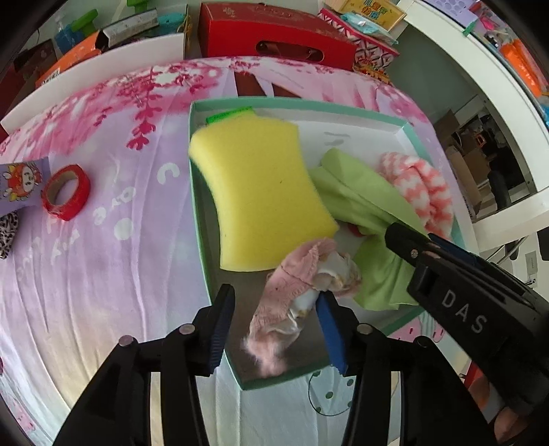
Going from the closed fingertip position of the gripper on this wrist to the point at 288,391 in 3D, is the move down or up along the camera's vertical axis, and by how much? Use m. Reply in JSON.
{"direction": "down", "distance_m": 0.090}

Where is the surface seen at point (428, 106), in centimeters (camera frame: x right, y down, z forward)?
(100.4, -84.3, 89.0)

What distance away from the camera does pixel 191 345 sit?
0.071 meters

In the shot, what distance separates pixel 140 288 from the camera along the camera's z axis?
0.130 m

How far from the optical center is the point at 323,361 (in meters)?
0.129

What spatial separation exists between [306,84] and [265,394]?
1.174ft

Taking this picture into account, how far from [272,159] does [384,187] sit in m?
0.099

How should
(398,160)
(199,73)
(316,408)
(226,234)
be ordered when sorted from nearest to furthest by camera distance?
(226,234) → (316,408) → (398,160) → (199,73)

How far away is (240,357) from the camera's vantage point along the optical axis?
5.22 inches

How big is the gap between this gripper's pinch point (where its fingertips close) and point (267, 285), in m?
0.021

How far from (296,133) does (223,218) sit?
7.9 centimetres

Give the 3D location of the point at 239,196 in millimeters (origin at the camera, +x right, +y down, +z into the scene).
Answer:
(-19, -22, 114)

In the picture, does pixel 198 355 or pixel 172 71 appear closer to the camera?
pixel 198 355

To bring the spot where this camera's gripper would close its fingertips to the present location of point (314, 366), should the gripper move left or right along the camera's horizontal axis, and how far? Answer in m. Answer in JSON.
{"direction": "right", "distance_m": 0.028}

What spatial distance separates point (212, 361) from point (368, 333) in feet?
0.204

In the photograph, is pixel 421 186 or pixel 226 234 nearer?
pixel 226 234

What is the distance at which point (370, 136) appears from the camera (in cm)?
23.8

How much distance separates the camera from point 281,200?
0.121 meters

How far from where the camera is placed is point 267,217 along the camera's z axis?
0.116 m

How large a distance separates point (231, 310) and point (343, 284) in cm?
6.5

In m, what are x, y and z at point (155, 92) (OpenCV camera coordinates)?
(-0.141, -0.171, 0.179)

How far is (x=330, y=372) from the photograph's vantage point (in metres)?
0.148

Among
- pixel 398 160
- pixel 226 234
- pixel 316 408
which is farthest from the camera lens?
pixel 398 160

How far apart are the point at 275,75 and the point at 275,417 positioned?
1.263 ft

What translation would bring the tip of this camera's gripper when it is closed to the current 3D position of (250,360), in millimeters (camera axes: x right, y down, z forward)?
(-16, 55, 3)

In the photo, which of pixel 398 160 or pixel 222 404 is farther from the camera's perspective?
pixel 398 160

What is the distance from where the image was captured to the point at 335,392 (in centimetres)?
14.3
